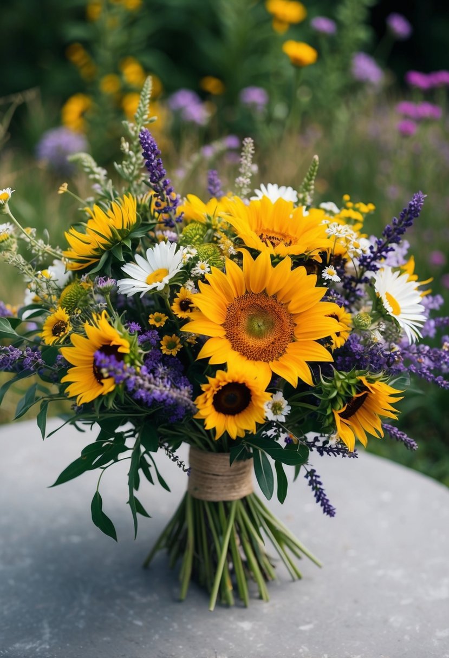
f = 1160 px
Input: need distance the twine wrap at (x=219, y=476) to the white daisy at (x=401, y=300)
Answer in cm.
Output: My estimate is 23.2 centimeters.
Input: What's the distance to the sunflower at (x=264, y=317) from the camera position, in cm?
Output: Maybe 96.0 centimeters.
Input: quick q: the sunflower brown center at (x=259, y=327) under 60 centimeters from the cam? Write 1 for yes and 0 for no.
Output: 0
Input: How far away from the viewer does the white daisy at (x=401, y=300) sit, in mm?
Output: It's 1018 millimeters away.
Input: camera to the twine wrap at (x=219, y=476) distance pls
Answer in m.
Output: 1.063 meters, roughly.
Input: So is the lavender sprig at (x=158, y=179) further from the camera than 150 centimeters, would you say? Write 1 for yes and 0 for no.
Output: 0
